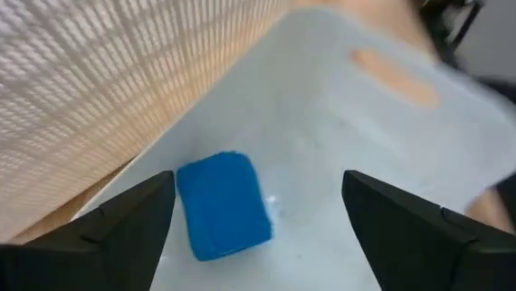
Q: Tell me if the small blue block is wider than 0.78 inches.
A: yes
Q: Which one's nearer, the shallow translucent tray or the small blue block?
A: The small blue block, by the look of it.
